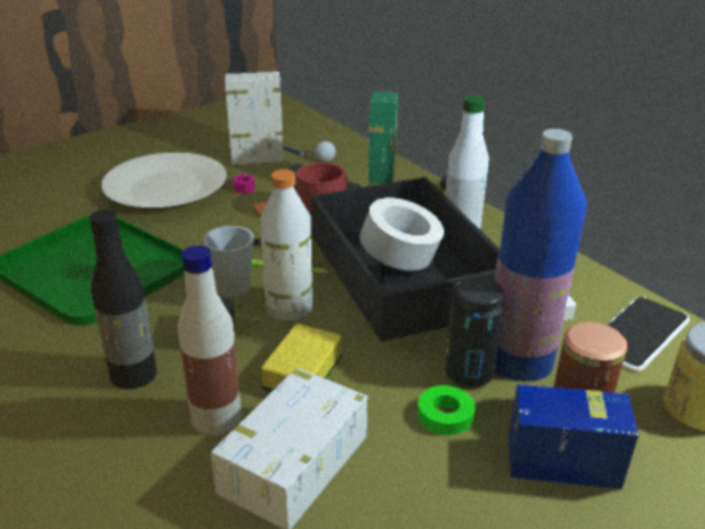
Prompt: does the bottle located at column 469, row 163 sit further than 200 centimeters away from the lens
Return a boolean.
Response: false

Prompt: In terms of distance to the camera, which is greater: the box located at column 571, row 435 or the phone located at column 646, row 330?
Response: the phone

Prompt: Tell me the distance from the viewpoint to the tray located at column 70, row 262.
Response: 121.0 centimeters

Prompt: Work out how far pixel column 77, row 255 is from the camera's viewpoint.
Response: 122.7 centimeters

